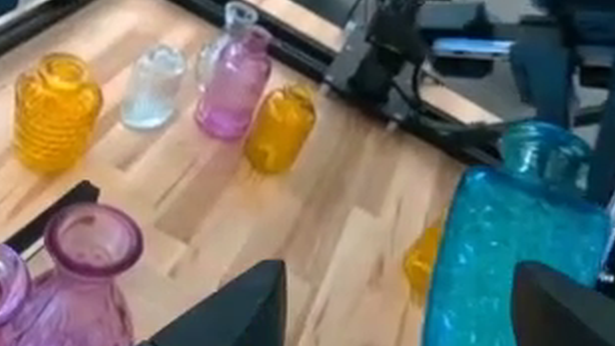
Prompt: how far away is the spot at (x=444, y=125) from the camera in this shot
Response: about 914 millimetres

Prompt: Is the spot at (x=174, y=259) or the spot at (x=124, y=117) the nearer one?
Response: the spot at (x=174, y=259)

Prompt: Tell me the distance from the viewpoint to the spot at (x=550, y=63).
Response: about 300 millimetres

Prompt: Find the depth of the spot at (x=142, y=289).
Response: about 564 millimetres

Prompt: what's the real distance the spot at (x=330, y=217) to the spot at (x=124, y=117)
Response: about 248 millimetres

Prompt: Could you estimate how far the spot at (x=508, y=261) is from the camera?
Response: about 265 millimetres

Prompt: What is the depth value of the spot at (x=330, y=217)?
Response: about 724 millimetres

Prompt: Please determine how far apart the spot at (x=142, y=289) and the spot at (x=508, y=261) are.
Response: about 379 millimetres

